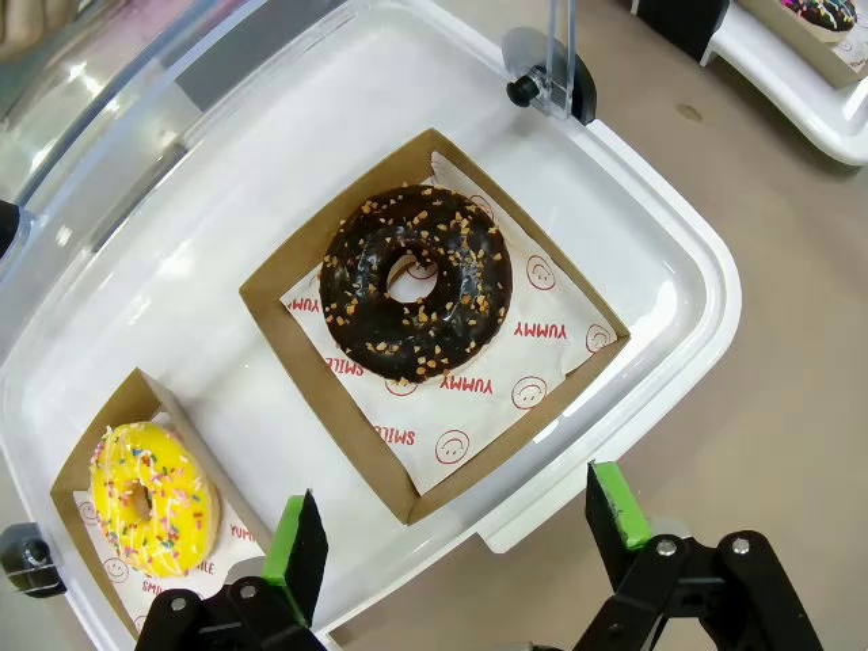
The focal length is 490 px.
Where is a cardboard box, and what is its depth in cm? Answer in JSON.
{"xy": [300, 254], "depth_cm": 24.7}
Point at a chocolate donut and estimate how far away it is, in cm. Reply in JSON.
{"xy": [411, 342], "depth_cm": 21.4}
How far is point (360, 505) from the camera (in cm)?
24.0
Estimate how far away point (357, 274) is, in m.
0.223
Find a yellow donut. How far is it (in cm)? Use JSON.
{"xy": [155, 498], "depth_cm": 22.4}
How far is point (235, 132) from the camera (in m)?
0.287
